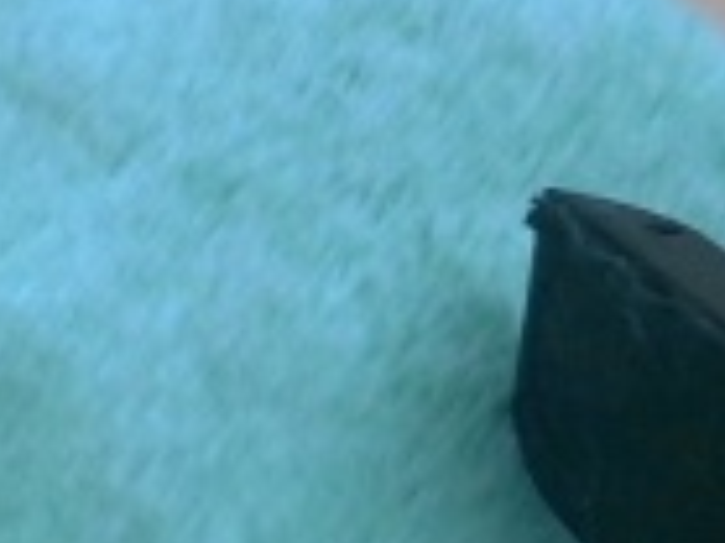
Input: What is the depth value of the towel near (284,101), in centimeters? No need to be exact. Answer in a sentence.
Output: The towel near (284,101) has a depth from the camera of 11cm.
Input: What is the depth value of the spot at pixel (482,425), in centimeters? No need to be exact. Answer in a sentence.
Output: The spot at pixel (482,425) has a depth from the camera of 10cm.
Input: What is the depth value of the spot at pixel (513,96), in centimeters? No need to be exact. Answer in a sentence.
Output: The spot at pixel (513,96) has a depth from the camera of 11cm.
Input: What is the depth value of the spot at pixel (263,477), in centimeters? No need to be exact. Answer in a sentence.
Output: The spot at pixel (263,477) has a depth from the camera of 9cm.
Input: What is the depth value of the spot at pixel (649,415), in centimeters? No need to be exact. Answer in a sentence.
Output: The spot at pixel (649,415) has a depth from the camera of 8cm.
